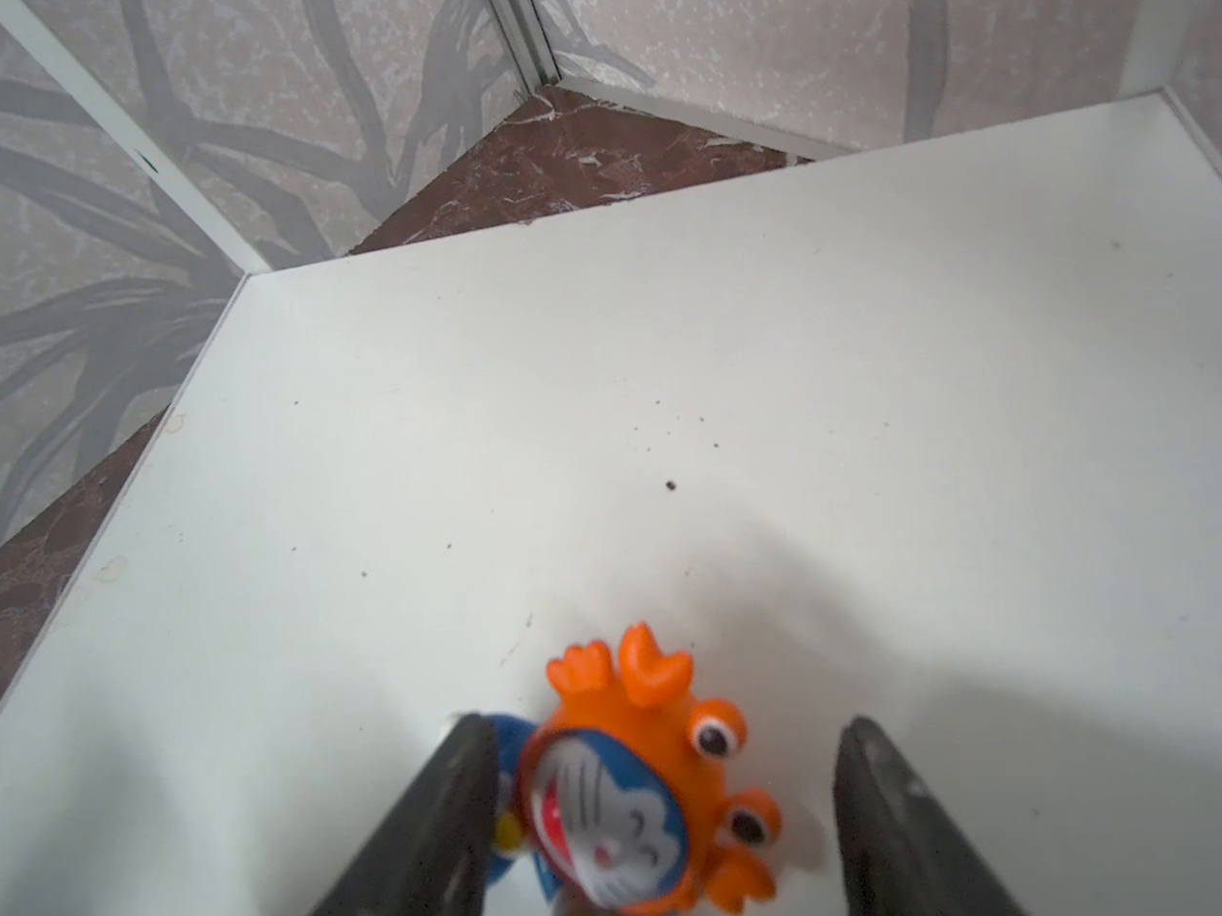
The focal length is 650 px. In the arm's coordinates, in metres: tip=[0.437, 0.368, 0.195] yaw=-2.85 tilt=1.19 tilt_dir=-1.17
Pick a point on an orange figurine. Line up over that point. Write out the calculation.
Orange figurine: at (637, 800)
Spot straight below the gripper: (651, 745)
Offset right in the image ≈ 0.000 m
Offset up in the image ≈ -0.008 m
Image right, in the arm's axes = (cos(yaw), sin(yaw)) = (cos(-2.85), sin(-2.85)) = (-0.958, -0.287)
Image up, in the arm's axes = (-sin(yaw), cos(yaw)) = (0.287, -0.958)
Move = offset right × image right + offset up × image up = 0.000 × (-0.958, -0.287) + (-0.008) × (0.287, -0.958) = (-0.002, 0.008) m
Goal = tip + move = (0.437, 0.368) + (-0.002, 0.008) = (0.435, 0.376) m
Length of the move = √((-0.002)² + 0.008²) = 0.008 m
Already lined up (within 0.02 m)? 0.008 < 0.02, so yes
